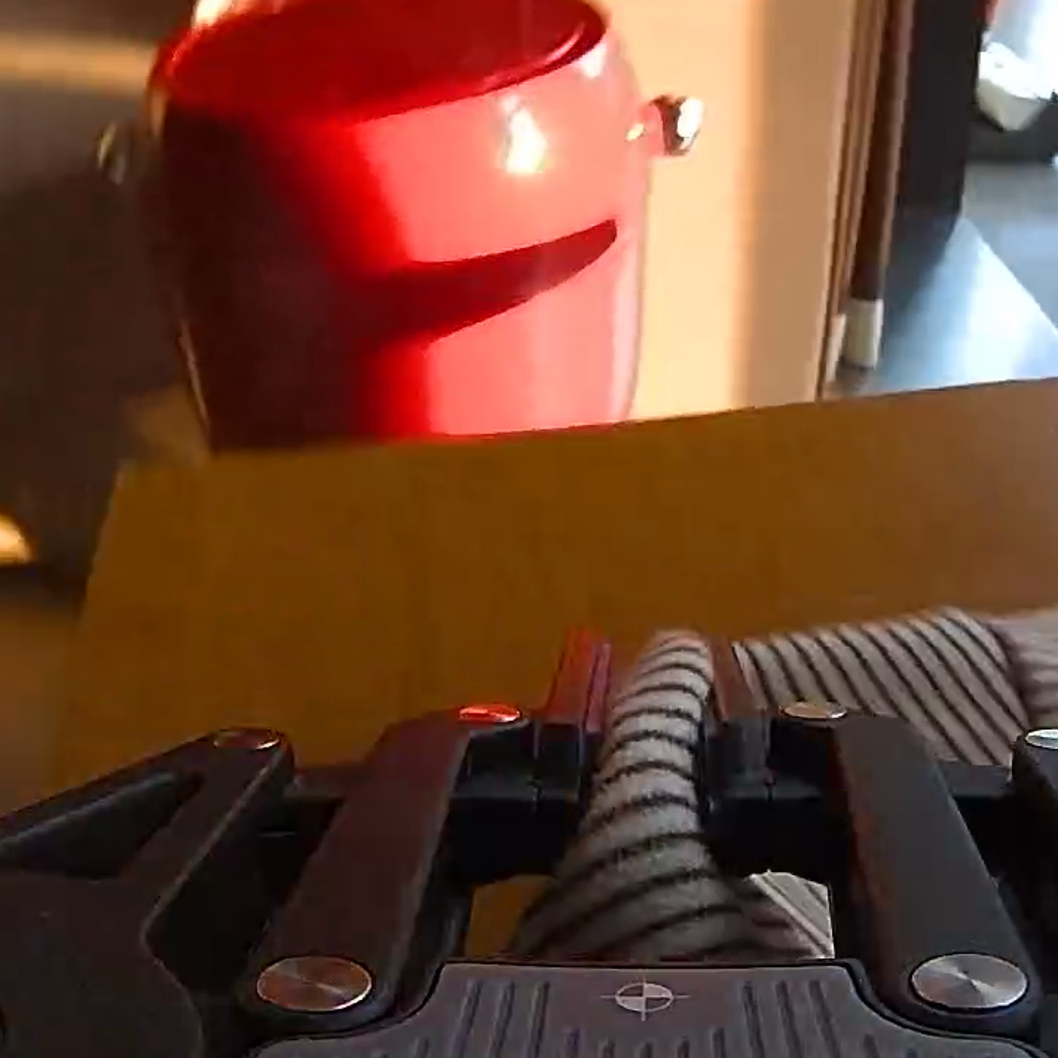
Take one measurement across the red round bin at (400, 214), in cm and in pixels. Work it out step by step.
Actual span ≈ 22.7 cm
Edge pixels: (155, 223), (648, 190)
Span in pixels = √((648 − 155)² + (223 − 190)²) = 494 px
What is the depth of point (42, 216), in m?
0.684
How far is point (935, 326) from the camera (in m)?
1.276
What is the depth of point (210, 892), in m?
0.073
